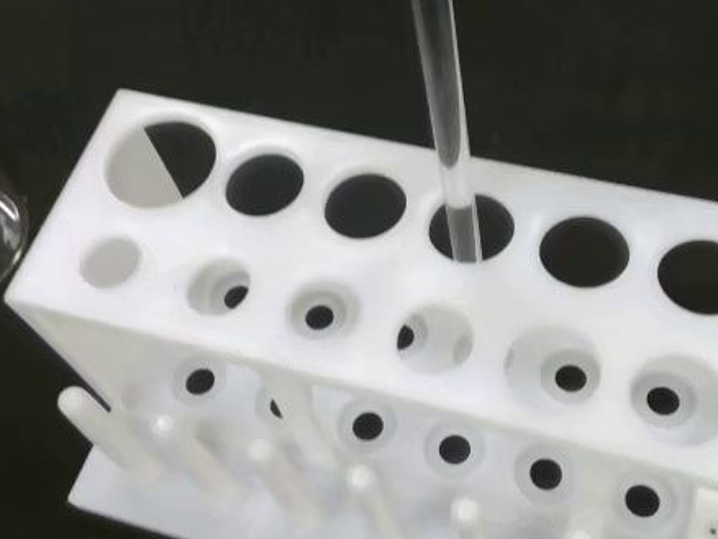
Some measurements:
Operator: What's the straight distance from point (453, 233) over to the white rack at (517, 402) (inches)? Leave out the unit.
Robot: 2.1
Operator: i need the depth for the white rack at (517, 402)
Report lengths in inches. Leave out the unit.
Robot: 8.8
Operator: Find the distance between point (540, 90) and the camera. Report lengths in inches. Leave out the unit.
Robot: 14.9
